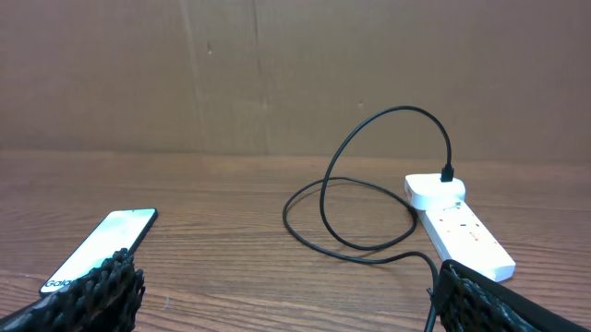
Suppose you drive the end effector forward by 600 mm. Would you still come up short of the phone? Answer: No.
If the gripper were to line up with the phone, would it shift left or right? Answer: left
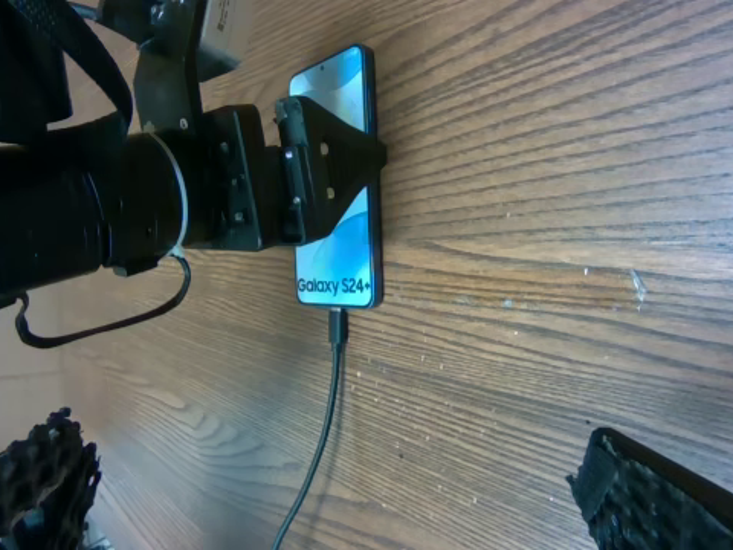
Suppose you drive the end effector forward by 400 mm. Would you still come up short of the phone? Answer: No.
